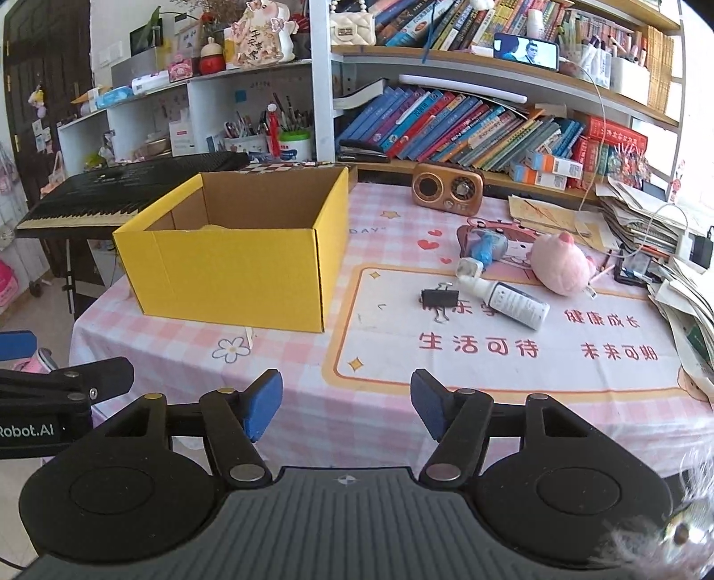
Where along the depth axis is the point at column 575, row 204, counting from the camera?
The point at column 575, row 204 sits about 66.3 cm away.
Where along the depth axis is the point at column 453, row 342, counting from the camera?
The point at column 453, row 342 sits about 33.7 cm away.
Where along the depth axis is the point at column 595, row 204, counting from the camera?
The point at column 595, row 204 sits about 64.3 cm away.
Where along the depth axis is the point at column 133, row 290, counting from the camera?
The point at column 133, row 290 sits about 35.4 cm away.
